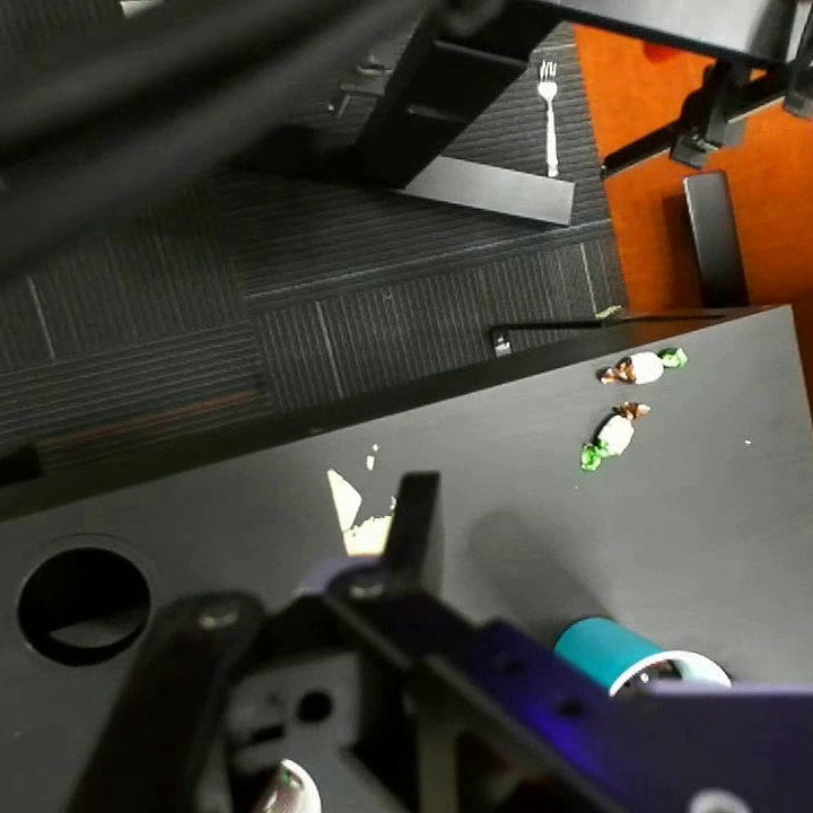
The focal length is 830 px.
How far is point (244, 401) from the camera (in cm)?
123.4
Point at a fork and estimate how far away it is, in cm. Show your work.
Position in the image: (548, 88)
Endpoints: (547, 60), (548, 175)
Size in pixels = √((548 - 547)² + (175 - 60)²) = 115 px
Actual size ≈ 18.4 cm
Depth = focal length × actual size / size in pixels = 830 × 18.4 / 115 = 132.8 cm
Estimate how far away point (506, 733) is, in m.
0.083
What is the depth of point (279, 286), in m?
1.239
